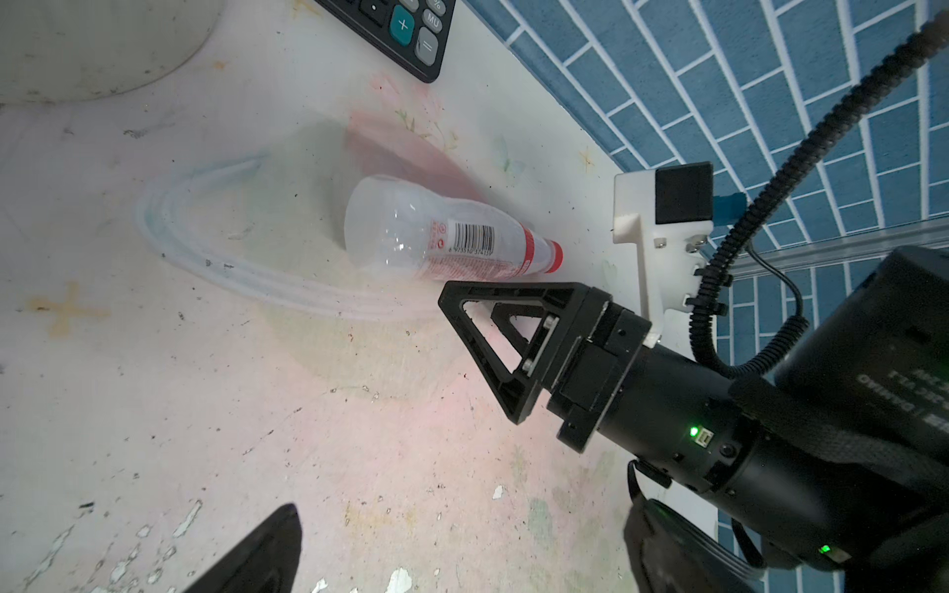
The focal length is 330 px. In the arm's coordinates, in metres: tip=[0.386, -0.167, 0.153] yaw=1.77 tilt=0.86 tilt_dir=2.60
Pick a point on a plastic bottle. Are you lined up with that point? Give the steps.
Plastic bottle: pixel (416, 233)
Spot straight below the gripper: (314, 438)
Gap right in the picture ≈ 0.033 m
Gap up in the picture ≈ 0.111 m
Picture right, in the arm's axes = (cos(yaw), sin(yaw)) = (cos(1.77), sin(1.77)) = (-0.198, 0.980)
Picture up, in the arm's axes = (-sin(yaw), cos(yaw)) = (-0.980, -0.198)
Move = gap right × picture right + gap up × picture up = 0.033 × (-0.198, 0.980) + 0.111 × (-0.980, -0.198) = (-0.115, 0.010) m
Target = tip + move = (0.386, -0.167) + (-0.115, 0.010) = (0.271, -0.157) m
Distance to move = √((-0.115)² + 0.010²) = 0.115 m
Lined up (within 0.02 m)? 0.115 ≥ 0.02, so no
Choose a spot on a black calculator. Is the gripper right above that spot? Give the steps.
Black calculator: pixel (403, 25)
Spot straight below the gripper: (314, 438)
Gap right in the picture ≈ 0.043 m
Gap up in the picture ≈ 0.277 m
Picture right, in the arm's axes = (cos(yaw), sin(yaw)) = (cos(1.77), sin(1.77)) = (-0.198, 0.980)
Picture up, in the arm's axes = (-sin(yaw), cos(yaw)) = (-0.980, -0.198)
Move = gap right × picture right + gap up × picture up = 0.043 × (-0.198, 0.980) + 0.277 × (-0.980, -0.198) = (-0.280, -0.013) m
Target = tip + move = (0.386, -0.167) + (-0.280, -0.013) = (0.106, -0.180) m
Distance to move = √((-0.280)² + (-0.013)²) = 0.280 m
Lined up (within 0.02 m)? 0.280 ≥ 0.02, so no
